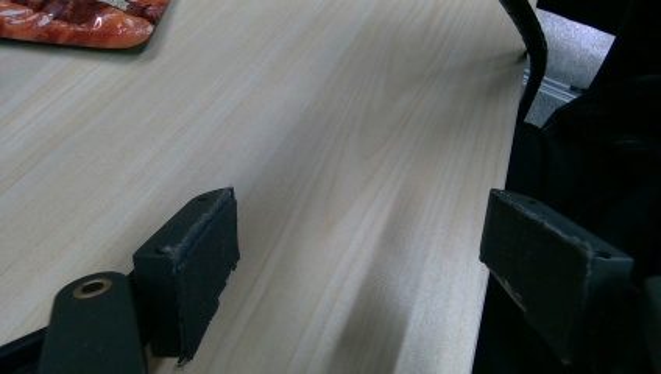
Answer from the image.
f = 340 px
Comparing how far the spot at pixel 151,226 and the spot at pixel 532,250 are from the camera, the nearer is the spot at pixel 532,250.
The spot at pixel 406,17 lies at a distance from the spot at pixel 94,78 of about 0.187 metres.
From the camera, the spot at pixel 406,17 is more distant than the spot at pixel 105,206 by 0.090 metres.
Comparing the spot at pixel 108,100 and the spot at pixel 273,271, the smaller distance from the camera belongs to the spot at pixel 273,271.
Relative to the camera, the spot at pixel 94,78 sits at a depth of 0.166 metres.
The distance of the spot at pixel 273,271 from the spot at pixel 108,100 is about 0.116 metres.
